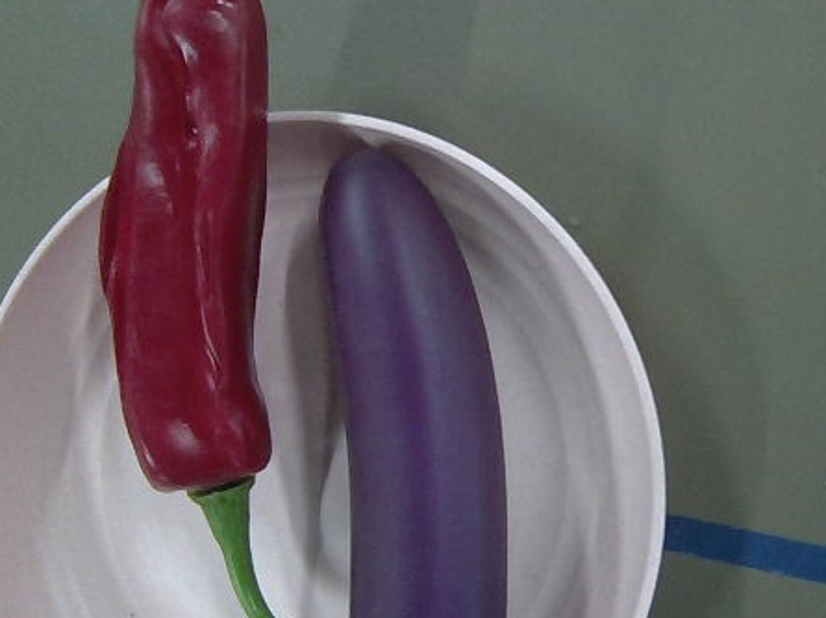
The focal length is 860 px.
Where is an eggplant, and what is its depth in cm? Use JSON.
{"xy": [406, 321], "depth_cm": 21.1}
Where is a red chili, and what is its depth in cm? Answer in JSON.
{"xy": [184, 200], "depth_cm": 20.9}
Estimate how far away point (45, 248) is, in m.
0.243
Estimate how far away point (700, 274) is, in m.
0.237
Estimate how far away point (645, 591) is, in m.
0.209
